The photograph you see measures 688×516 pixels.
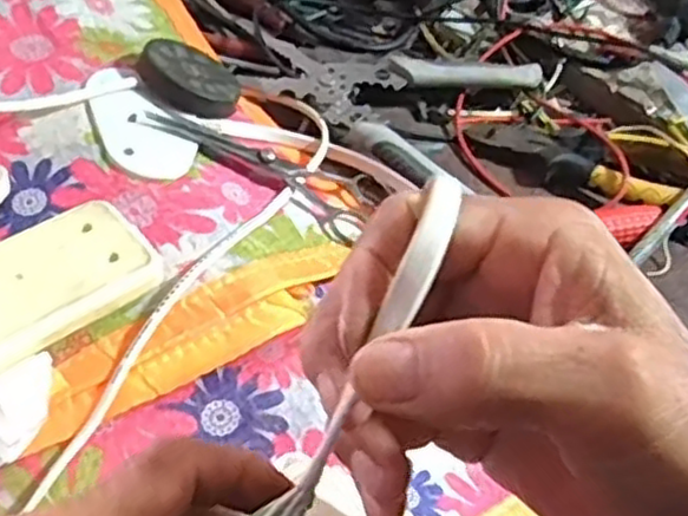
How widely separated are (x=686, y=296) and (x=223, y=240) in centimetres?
25.8

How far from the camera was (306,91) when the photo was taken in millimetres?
500

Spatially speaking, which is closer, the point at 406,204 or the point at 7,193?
the point at 406,204

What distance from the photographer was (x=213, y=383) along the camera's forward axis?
0.345 metres

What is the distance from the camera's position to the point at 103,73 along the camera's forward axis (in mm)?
440

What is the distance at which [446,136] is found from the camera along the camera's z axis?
0.524 metres

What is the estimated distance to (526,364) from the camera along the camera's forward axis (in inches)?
7.11

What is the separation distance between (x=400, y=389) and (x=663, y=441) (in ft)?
0.197

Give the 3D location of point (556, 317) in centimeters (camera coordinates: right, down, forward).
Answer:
(5.4, 1.5, 20.7)

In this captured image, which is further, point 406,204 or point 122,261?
point 122,261

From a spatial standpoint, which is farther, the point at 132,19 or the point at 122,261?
the point at 132,19

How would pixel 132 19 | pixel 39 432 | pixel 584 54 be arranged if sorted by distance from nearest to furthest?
pixel 39 432
pixel 132 19
pixel 584 54

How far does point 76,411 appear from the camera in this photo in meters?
0.325

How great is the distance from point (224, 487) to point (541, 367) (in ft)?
0.334

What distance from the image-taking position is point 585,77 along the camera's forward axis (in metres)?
0.542

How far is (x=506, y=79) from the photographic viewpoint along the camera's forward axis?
527mm

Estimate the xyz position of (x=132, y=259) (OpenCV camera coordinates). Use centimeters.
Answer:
(-9.4, 0.1, 35.7)

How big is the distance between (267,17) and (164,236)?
0.247 m

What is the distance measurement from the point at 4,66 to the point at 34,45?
23 millimetres

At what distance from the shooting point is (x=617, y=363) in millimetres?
183

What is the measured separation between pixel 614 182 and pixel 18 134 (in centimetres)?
33.0

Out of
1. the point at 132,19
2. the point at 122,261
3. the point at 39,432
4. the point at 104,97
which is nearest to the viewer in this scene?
the point at 39,432

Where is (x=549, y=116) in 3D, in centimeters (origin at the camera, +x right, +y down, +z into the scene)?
(13.3, -9.2, 53.0)
